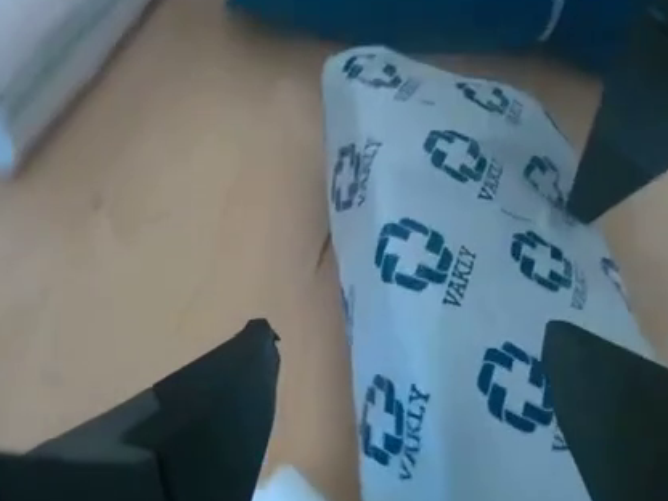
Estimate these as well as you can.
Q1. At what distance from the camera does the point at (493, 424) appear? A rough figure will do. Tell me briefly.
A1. About 14 centimeters from the camera.

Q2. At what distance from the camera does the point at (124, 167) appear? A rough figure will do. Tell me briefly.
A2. About 22 centimeters from the camera.

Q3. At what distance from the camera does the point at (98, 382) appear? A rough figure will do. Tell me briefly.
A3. About 17 centimeters from the camera.

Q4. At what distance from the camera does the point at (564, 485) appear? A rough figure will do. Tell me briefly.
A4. About 14 centimeters from the camera.

